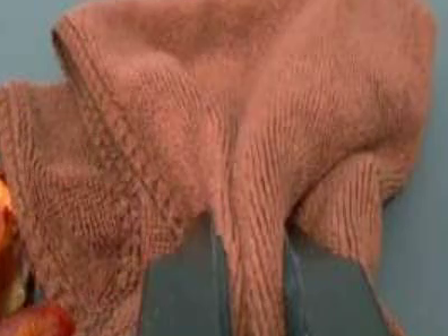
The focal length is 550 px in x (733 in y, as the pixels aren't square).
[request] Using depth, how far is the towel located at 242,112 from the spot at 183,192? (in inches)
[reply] 1 inch
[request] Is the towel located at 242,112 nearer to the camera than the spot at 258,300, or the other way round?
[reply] The spot at 258,300
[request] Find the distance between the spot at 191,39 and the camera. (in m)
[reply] 0.17 metres
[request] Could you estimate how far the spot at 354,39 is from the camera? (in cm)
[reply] 16 centimetres
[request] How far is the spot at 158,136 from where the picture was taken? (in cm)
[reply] 14 centimetres
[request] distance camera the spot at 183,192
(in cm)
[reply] 14 centimetres
